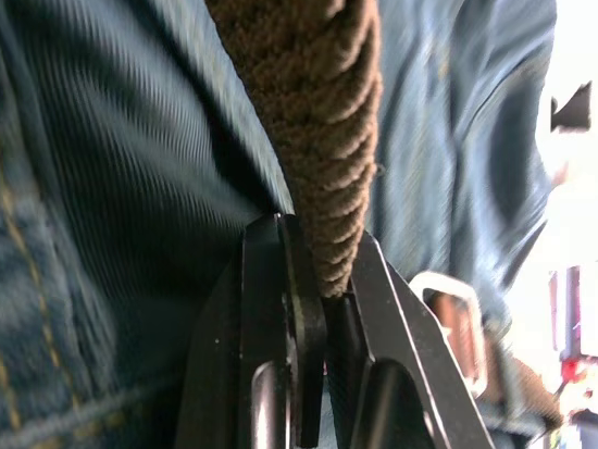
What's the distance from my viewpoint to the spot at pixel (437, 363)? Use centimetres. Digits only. 6.1
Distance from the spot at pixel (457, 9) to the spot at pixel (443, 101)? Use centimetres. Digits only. 6.3
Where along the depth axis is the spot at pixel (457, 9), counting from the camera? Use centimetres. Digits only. 23.3
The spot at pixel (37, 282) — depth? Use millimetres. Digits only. 65
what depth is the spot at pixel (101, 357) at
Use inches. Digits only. 2.8
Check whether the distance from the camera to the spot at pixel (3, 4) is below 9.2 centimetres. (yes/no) Yes
